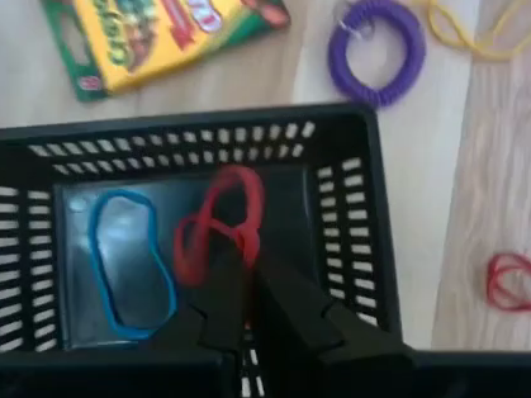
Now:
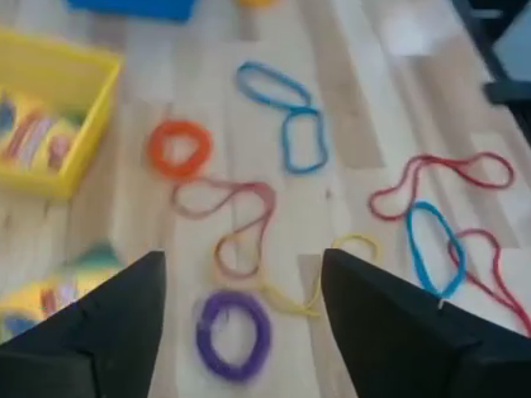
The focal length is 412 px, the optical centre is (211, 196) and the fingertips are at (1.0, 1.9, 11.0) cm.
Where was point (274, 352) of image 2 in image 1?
[420, 84]
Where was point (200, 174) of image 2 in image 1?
out of view
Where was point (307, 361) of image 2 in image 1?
[456, 109]
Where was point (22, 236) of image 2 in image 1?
out of view
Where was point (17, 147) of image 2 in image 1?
out of view
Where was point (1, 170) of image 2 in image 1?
out of view
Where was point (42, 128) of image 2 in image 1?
out of view
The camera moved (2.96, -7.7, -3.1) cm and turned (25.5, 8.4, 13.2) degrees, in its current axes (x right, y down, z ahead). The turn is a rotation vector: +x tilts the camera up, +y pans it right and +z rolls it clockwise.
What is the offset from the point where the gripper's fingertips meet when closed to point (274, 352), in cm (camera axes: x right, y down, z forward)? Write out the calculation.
In image 1: (420, 84)
Lens distortion: small
Corrected for the turn = (420, 84) rotated by (-25.5, -8.4, -13.2) degrees = (335, 236)
Shift in y = 236 - 352 = -116 px
Pixels from centre = 236 - 196 = 40 px
Depth = (focal length × move down - pixels from centre × move ahead) / shift = (412 × (-7.7) - 40 × (-3.1)) / (-116) = (-3172.4 - (-124)) / (-116) = -3048.4 / (-116) = 26.3 cm
Right of the camera = (x - centre x) × depth / focal length = (274 - 211) × 26.3 / 412 = 4.0 cm
Down from the camera = (y - centre y) × depth / focal length = (352 - 196) × 26.3 / 412 = 10.0 cm
Offset = (right, down, depth) - fingertips = (4.0, 10.0, 26.3) - (1.0, 1.9, 11.0) = (3.0, 8.1, 15.3) cm
Would the fingertips close on that exact spot? no
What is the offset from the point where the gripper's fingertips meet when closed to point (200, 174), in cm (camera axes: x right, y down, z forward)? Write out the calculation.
In image 1: out of view, so can't triangulate
Depth ≈ 32.6 cm
Right of the camera = (x - centre x) × depth / focal length = (200 - 211) × 32.6 / 412 = -0.9 cm
Down from the camera = (y - centre y) × depth / focal length = (174 - 196) × 32.6 / 412 = -1.7 cm
Offset = (right, down, depth) - fingertips = (-0.9, -1.7, 32.6) - (1.0, 1.9, 11.0) = (-1.9, -3.6, 21.6) cm
Would the fingertips close on that exact spot? no
